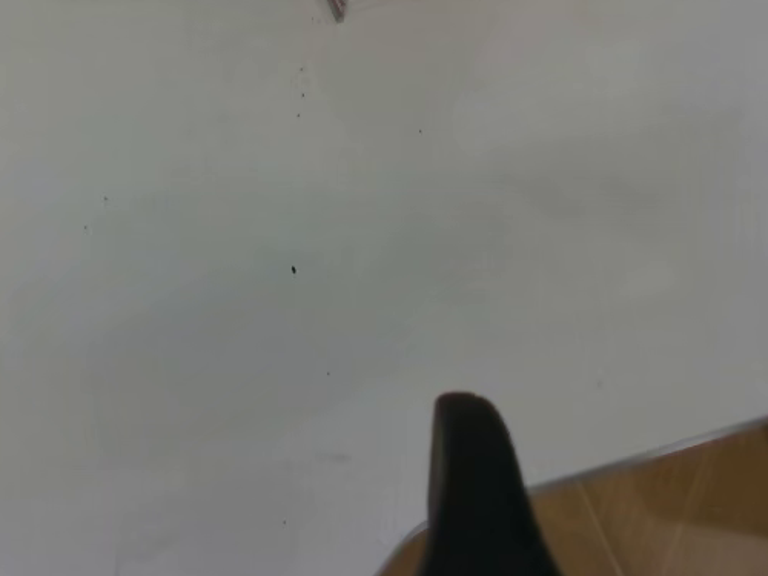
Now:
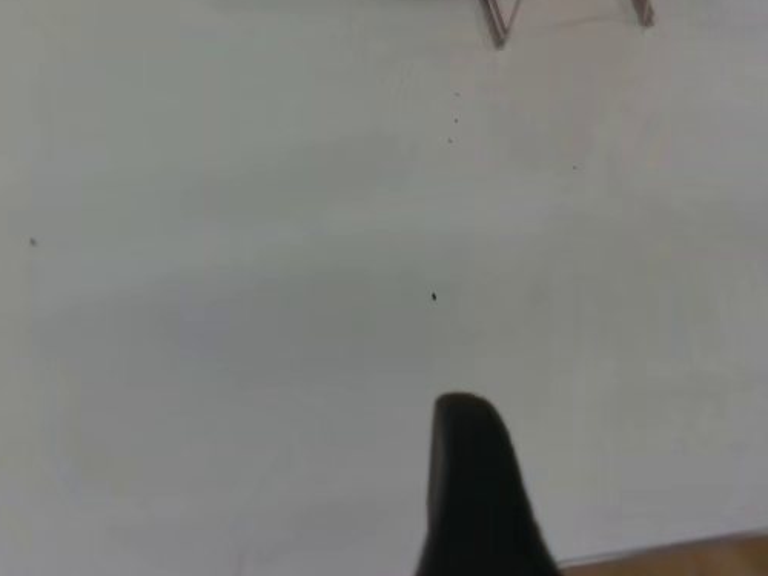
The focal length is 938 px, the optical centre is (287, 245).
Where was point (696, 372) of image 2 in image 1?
[547, 315]
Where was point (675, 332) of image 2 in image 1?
[525, 279]
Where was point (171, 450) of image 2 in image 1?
[36, 453]
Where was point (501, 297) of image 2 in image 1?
[359, 262]
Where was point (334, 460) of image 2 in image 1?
[205, 441]
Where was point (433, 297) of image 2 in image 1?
[294, 269]
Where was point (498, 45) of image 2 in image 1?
[338, 20]
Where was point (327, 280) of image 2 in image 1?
[187, 263]
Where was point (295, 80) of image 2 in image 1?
[139, 67]
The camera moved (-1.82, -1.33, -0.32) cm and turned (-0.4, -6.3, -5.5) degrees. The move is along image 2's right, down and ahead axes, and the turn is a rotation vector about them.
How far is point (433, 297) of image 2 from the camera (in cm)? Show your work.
In image 1: (294, 269)
Lens distortion: small
With the camera's turn undone = (294, 269) rotated by (0.4, 6.3, 5.5) degrees = (395, 268)
Shift in x = 395 - 433 = -38 px
Pixels from centre = 395 - 287 = 108 px
Depth = (focal length × move right - pixels from centre × move ahead) / shift = (938 × (-1.82) - 108 × (-0.32)) / (-38) = (-1707.16 - (-34.56)) / (-38) = -1672.6 / (-38) = 44.0 cm
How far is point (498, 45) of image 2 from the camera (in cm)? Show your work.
In image 1: (338, 20)
Lens distortion: small
With the camera's turn undone = (338, 20) rotated by (0.4, 6.3, 5.5) degrees = (465, 21)
Shift in x = 465 - 498 = -33 px
Pixels from centre = 465 - 287 = 178 px
Depth = (focal length × move right - pixels from centre × move ahead) / shift = (938 × (-1.82) - 178 × (-0.32)) / (-33) = (-1707.16 - (-56.96)) / (-33) = -1650.2 / (-33) = 50.0 cm
